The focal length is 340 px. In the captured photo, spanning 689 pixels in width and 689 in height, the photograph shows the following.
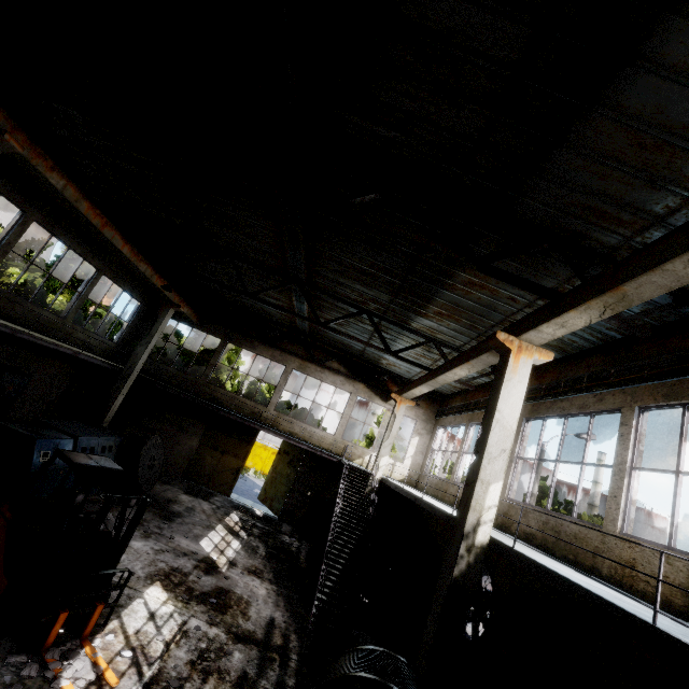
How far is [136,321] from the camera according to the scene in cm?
1964

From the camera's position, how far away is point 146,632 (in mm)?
6523

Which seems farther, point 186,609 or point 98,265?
point 98,265

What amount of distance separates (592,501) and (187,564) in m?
87.5

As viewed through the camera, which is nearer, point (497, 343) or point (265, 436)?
point (497, 343)

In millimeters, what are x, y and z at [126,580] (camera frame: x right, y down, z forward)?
(-3970, 4303, 6273)

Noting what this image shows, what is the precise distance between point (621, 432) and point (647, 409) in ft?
2.25

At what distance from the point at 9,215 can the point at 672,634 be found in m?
112

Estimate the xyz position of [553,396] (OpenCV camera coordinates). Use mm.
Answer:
(6130, 1529, 10086)

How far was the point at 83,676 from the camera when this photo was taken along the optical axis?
16.7 feet

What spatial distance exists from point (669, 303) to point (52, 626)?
1169 centimetres

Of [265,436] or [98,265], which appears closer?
[98,265]

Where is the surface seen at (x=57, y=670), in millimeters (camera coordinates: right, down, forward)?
(-4187, 4752, 5027)

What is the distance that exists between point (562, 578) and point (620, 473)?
399cm

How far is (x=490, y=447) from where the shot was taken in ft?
21.2

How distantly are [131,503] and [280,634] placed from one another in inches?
190

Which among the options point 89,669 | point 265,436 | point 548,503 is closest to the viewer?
point 89,669

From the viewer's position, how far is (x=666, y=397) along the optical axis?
6777 mm

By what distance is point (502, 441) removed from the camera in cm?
650

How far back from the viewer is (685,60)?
3.77 meters

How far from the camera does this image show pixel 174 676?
5809 mm

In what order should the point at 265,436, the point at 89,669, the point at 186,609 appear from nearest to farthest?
the point at 89,669 < the point at 186,609 < the point at 265,436

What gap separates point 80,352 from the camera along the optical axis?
13023mm
